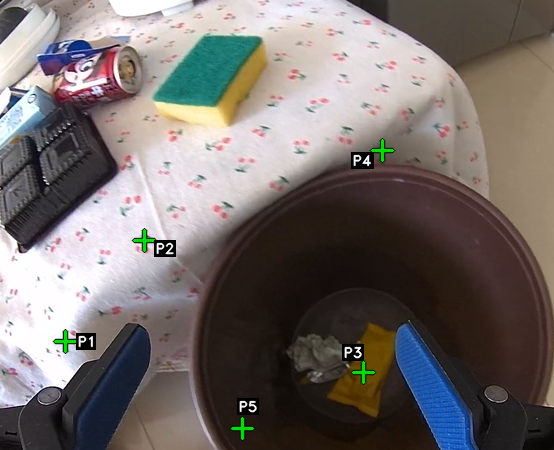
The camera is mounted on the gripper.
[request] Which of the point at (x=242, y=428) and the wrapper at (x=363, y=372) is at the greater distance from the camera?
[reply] The wrapper at (x=363, y=372).
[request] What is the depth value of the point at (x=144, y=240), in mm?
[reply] 206mm.
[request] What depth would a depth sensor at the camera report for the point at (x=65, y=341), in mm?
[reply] 200mm.
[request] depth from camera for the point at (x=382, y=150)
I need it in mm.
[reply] 243mm.
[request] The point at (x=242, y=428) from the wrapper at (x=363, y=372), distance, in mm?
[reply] 246mm.
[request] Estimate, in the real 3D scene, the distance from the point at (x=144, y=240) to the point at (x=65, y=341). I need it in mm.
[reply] 109mm.
